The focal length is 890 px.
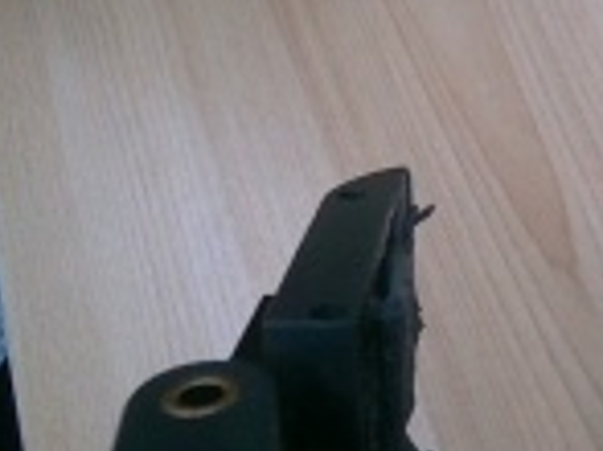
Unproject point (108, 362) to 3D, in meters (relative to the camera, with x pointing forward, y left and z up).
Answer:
(0.211, 0.041, -0.030)

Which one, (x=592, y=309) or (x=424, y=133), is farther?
(x=424, y=133)

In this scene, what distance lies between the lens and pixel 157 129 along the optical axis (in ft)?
0.771

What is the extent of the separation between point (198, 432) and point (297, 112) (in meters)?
0.161

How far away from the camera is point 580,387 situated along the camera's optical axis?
0.173 meters

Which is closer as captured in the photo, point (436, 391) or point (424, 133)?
point (436, 391)

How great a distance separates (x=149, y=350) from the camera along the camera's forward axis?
0.686 feet

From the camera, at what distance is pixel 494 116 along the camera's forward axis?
0.673 feet

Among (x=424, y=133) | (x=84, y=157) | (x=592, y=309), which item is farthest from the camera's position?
(x=84, y=157)

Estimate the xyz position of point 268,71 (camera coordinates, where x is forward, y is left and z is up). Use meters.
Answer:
(0.232, 0.008, 0.039)

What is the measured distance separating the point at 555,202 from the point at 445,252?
2.7 cm

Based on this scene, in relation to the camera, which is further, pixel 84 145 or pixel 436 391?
pixel 84 145

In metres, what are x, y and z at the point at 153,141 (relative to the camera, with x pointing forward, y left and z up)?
(0.234, 0.035, 0.021)

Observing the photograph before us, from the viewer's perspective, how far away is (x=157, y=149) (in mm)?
232

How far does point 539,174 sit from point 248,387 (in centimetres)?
13.8

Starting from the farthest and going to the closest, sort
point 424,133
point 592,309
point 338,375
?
point 424,133
point 592,309
point 338,375

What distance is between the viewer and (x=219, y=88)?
23.4cm

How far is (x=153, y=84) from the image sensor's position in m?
0.242

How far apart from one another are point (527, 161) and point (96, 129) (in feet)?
0.363

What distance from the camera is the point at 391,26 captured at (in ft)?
0.741

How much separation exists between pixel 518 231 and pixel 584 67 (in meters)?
0.045

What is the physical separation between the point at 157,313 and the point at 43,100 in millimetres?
74

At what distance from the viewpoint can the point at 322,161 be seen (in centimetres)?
21.5
